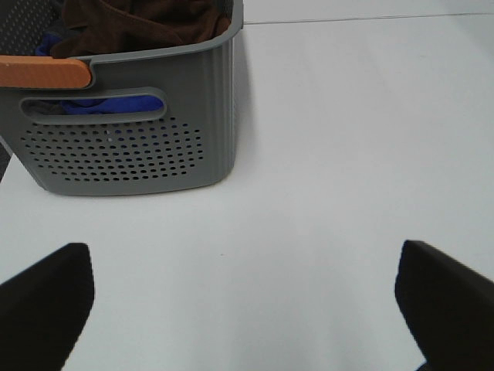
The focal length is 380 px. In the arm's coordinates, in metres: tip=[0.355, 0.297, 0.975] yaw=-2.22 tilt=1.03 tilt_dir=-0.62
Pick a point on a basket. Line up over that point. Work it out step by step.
Basket: pixel (132, 148)
Spot straight below the gripper: below the picture
Error right in the picture ≈ -0.112 m
Error up in the picture ≈ 0.195 m
Picture right, in the arm's axes = (cos(yaw), sin(yaw)) = (cos(-2.22), sin(-2.22)) = (-0.605, -0.797)
Picture up, in the arm's axes = (-sin(yaw), cos(yaw)) = (0.797, -0.605)
Move = error right · picture right + error up · picture up = -0.112 · (-0.605, -0.797) + 0.195 · (0.797, -0.605) = (0.223, -0.029) m
New position = tip + move = (0.355, 0.297) + (0.223, -0.029) = (0.578, 0.268) m
Distance to move = √(0.223² + (-0.029)²) = 0.225 m
Lined up before moving (within 0.02 m)? 0.225 ≥ 0.02, so no
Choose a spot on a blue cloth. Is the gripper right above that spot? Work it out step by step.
Blue cloth: pixel (116, 104)
Spot straight below the gripper: below the picture
Error right in the picture ≈ -0.116 m
Error up in the picture ≈ 0.204 m
Picture right, in the arm's axes = (cos(yaw), sin(yaw)) = (cos(-2.22), sin(-2.22)) = (-0.605, -0.797)
Picture up, in the arm's axes = (-sin(yaw), cos(yaw)) = (0.797, -0.605)
Move = error right · picture right + error up · picture up = -0.116 · (-0.605, -0.797) + 0.204 · (0.797, -0.605) = (0.233, -0.031) m
New position = tip + move = (0.355, 0.297) + (0.233, -0.031) = (0.588, 0.266) m
Distance to move = √(0.233² + (-0.031)²) = 0.235 m
Lined up (within 0.02 m)? 0.235 ≥ 0.02, so no
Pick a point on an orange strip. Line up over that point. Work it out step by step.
Orange strip: pixel (42, 73)
Spot straight below the gripper: below the picture
Error right in the picture ≈ -0.152 m
Error up in the picture ≈ 0.182 m
Picture right, in the arm's axes = (cos(yaw), sin(yaw)) = (cos(-2.22), sin(-2.22)) = (-0.605, -0.797)
Picture up, in the arm's axes = (-sin(yaw), cos(yaw)) = (0.797, -0.605)
Move = error right · picture right + error up · picture up = -0.152 · (-0.605, -0.797) + 0.182 · (0.797, -0.605) = (0.237, 0.011) m
New position = tip + move = (0.355, 0.297) + (0.237, 0.011) = (0.592, 0.308) m
Distance to move = √(0.237² + 0.011²) = 0.237 m
Lined up before moving (within 0.02 m)? 0.237 ≥ 0.02, so no
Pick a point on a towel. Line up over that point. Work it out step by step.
Towel: pixel (140, 23)
Spot straight below the gripper: below the picture
Error right in the picture ≈ -0.120 m
Error up in the picture ≈ 0.342 m
Picture right, in the arm's axes = (cos(yaw), sin(yaw)) = (cos(-2.22), sin(-2.22)) = (-0.605, -0.797)
Picture up, in the arm's axes = (-sin(yaw), cos(yaw)) = (0.797, -0.605)
Move = error right · picture right + error up · picture up = -0.120 · (-0.605, -0.797) + 0.342 · (0.797, -0.605) = (0.345, -0.111) m
New position = tip + move = (0.355, 0.297) + (0.345, -0.111) = (0.700, 0.186) m
Distance to move = √(0.345² + (-0.111)²) = 0.362 m
Lined up before moving (within 0.02 m)? 0.362 ≥ 0.02, so no
